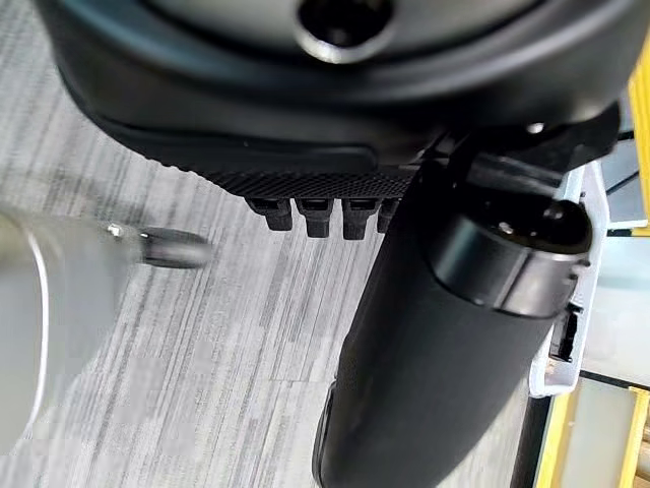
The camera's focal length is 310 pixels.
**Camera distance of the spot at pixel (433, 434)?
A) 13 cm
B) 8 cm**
B

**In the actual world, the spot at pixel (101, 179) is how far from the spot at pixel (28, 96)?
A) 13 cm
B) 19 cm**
A

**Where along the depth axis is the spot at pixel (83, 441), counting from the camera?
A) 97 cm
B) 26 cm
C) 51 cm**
C

